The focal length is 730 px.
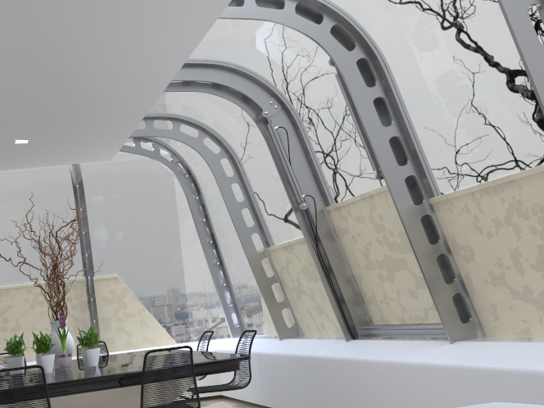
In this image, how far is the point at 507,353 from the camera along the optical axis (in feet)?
14.4

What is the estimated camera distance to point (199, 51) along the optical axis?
19.7 ft

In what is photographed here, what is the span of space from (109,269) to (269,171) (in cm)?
312

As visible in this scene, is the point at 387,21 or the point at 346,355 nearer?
the point at 387,21

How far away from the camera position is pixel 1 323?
918 centimetres

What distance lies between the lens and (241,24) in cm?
554

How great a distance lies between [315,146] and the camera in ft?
21.0

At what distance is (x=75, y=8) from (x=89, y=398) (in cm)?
291

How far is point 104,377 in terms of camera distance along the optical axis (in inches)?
200

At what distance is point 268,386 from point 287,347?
56cm

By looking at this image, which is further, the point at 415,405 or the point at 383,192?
the point at 383,192

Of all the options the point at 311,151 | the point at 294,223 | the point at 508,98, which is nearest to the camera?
the point at 508,98

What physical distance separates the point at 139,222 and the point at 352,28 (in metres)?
5.02

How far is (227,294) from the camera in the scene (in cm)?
968

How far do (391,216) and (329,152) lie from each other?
91cm

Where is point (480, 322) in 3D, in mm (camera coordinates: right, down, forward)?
(1451, 826, 5117)

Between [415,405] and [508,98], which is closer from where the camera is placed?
[508,98]

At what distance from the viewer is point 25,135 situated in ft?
21.6

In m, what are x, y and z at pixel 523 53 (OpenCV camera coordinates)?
(1.24, -0.74, 3.68)

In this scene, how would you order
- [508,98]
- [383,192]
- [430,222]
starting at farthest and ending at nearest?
[383,192] > [430,222] > [508,98]

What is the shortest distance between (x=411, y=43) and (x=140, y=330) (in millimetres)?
6015

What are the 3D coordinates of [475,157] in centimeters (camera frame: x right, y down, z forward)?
(129, -29, 469)

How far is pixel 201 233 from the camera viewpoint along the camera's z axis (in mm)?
9307
